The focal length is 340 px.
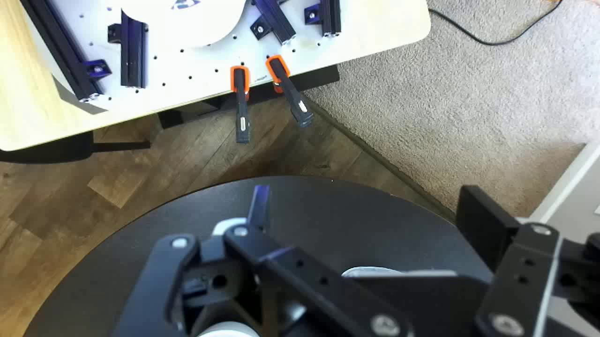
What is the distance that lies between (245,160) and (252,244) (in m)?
1.437

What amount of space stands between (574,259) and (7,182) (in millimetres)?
1916

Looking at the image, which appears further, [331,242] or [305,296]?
[331,242]

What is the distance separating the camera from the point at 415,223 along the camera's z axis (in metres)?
0.629

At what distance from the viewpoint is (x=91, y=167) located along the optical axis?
148.9 centimetres

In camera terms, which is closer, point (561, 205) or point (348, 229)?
point (348, 229)

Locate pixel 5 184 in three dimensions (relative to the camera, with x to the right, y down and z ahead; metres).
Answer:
(-1.266, 0.060, 1.473)

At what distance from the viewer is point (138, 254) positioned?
62.1cm

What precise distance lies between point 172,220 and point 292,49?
1.212 ft

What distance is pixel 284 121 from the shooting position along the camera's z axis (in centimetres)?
151.2

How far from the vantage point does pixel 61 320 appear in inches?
24.51

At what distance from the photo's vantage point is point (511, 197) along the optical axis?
1.528 m

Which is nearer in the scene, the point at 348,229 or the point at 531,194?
the point at 348,229

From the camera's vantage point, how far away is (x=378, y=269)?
0.627m

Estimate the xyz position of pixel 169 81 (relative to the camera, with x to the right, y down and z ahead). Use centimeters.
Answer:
(-22.1, -14.9, 57.5)

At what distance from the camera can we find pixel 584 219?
137.5 cm

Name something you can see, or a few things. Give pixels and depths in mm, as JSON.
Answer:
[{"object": "flat white perforated plate", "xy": [197, 65], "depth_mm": 576}]

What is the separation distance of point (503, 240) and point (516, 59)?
1636 millimetres
